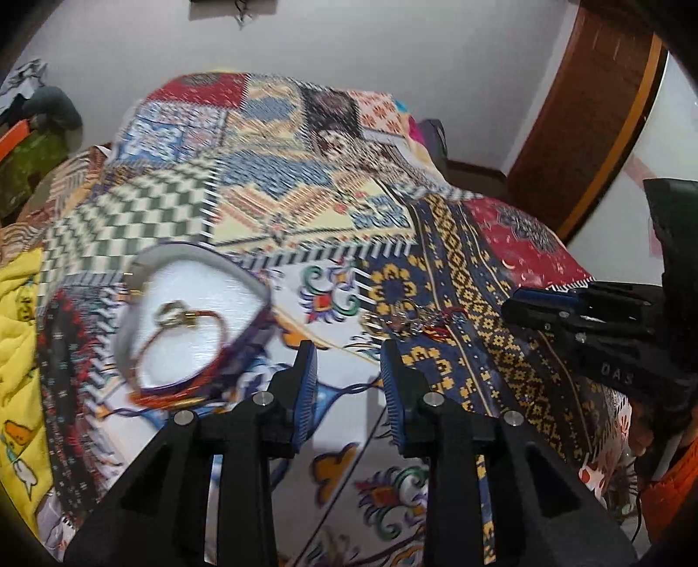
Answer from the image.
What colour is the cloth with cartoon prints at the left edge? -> The cloth is yellow.
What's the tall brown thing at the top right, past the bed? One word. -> Door
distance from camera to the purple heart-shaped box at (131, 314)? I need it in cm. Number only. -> 11.8
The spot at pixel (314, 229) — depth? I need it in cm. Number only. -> 20.3
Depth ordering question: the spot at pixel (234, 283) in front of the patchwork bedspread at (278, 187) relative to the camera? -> Yes
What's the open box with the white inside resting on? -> the patterned bedspread
